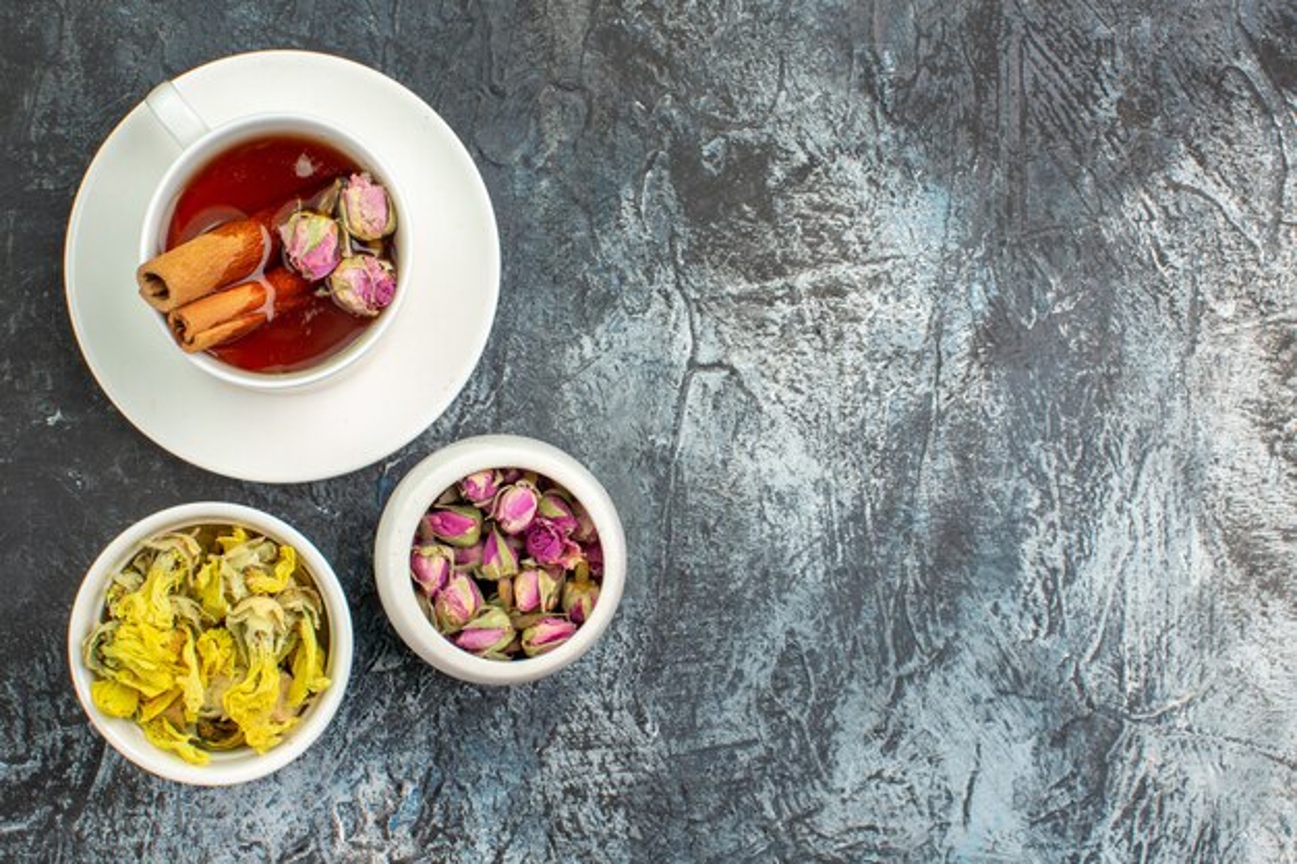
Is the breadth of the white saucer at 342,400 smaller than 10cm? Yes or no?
no
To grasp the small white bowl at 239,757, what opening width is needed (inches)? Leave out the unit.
3.9
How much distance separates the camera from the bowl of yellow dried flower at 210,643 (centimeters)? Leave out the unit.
73.7
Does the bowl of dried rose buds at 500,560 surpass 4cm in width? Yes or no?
yes
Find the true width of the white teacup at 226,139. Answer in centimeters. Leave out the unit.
9.0
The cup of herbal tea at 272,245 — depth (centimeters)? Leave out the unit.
73.5
